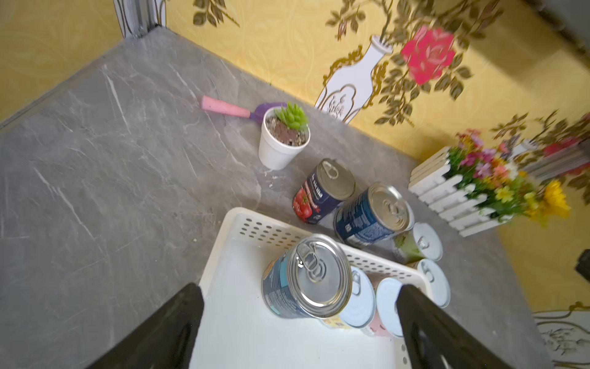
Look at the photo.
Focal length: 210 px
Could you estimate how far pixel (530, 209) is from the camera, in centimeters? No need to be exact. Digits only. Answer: 44
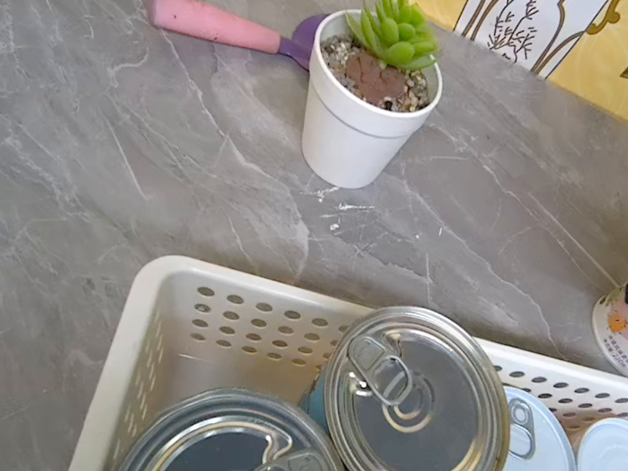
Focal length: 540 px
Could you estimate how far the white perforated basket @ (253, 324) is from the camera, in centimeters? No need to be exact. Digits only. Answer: 28
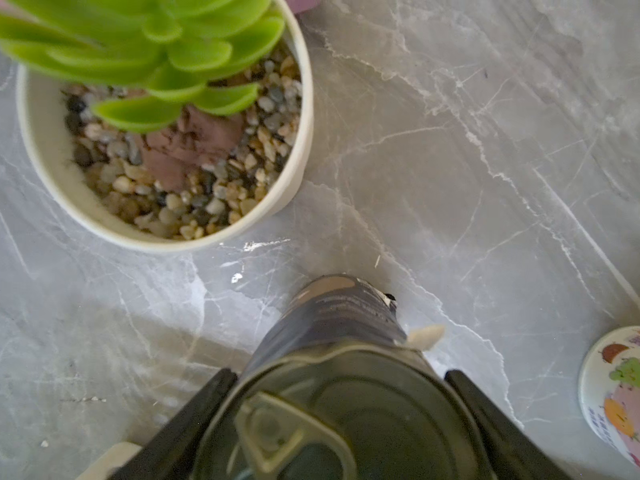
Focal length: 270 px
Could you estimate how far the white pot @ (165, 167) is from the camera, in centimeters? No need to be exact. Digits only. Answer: 9
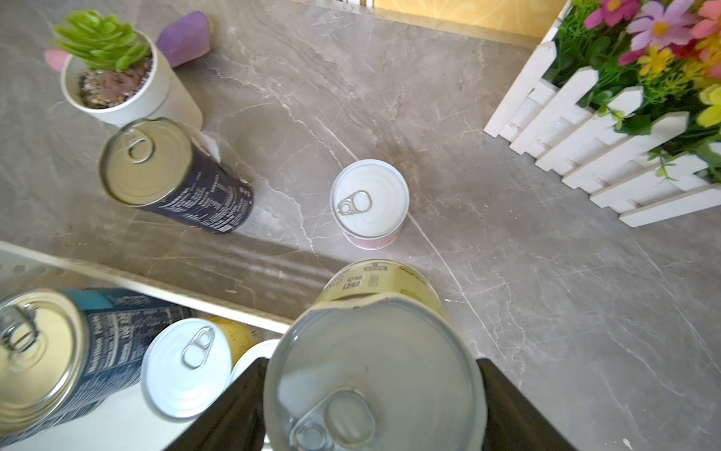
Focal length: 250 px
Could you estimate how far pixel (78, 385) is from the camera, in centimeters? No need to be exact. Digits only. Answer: 17
